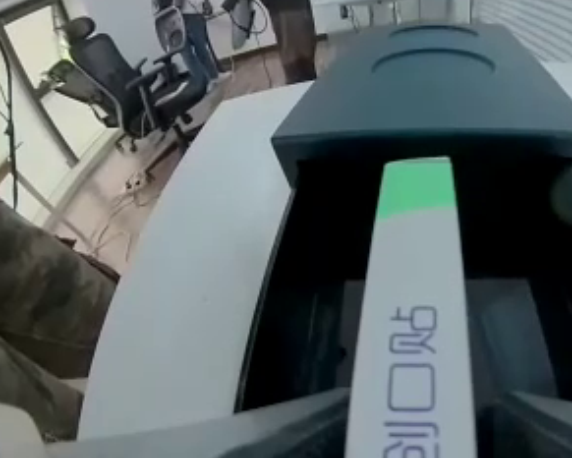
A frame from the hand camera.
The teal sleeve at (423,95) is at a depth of 13.8cm.
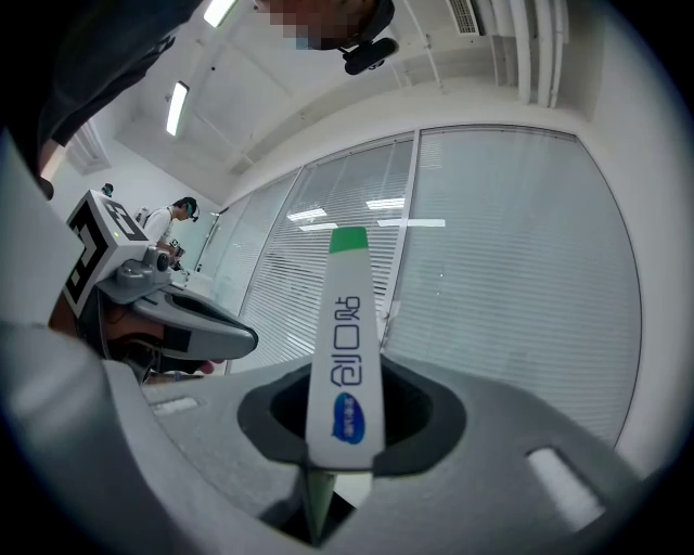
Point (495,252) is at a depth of 47.0cm.
